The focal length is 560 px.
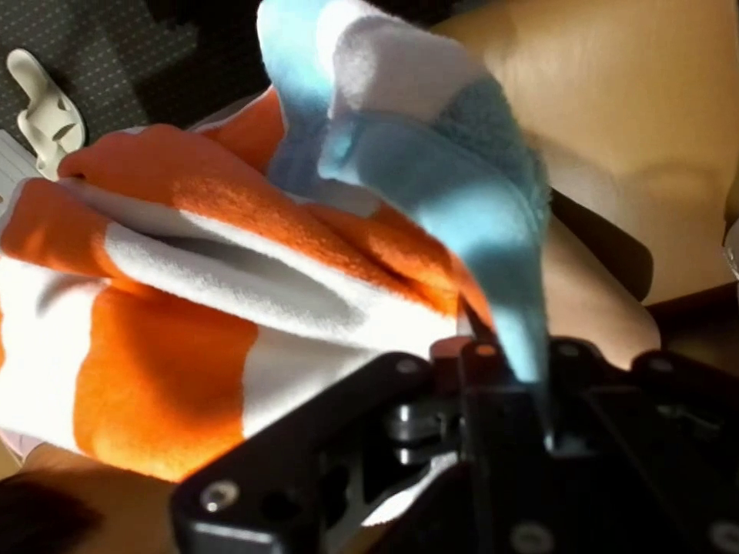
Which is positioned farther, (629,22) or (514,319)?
(629,22)

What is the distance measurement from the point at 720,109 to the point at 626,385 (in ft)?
2.40

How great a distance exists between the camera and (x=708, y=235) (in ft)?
2.40

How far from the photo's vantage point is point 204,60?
1.32 meters

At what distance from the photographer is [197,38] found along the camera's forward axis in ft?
4.27

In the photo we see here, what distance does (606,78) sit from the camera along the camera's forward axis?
2.268 feet

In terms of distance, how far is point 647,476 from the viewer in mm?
80

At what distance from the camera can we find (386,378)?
0.380 ft

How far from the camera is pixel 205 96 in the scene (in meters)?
1.35

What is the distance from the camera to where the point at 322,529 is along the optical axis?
0.09 meters

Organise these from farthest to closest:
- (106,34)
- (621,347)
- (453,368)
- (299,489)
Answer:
(106,34) → (621,347) → (453,368) → (299,489)

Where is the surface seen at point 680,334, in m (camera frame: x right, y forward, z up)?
(0.426, 0.753, -0.079)

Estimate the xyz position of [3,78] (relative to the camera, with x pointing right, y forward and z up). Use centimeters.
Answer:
(-93.6, 149.6, 50.8)

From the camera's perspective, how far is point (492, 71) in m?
0.73

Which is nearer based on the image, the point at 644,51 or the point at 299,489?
the point at 299,489

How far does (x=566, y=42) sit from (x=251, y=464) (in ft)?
2.39

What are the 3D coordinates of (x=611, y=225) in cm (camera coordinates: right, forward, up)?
(32.9, 75.3, 7.0)

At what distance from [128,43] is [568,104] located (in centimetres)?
109.3

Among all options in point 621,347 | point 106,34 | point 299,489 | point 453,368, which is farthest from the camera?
point 106,34

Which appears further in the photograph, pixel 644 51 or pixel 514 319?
pixel 644 51

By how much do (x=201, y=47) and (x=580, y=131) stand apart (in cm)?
94.3

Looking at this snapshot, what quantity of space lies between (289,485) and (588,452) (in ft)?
0.17

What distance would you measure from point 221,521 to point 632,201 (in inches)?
30.07
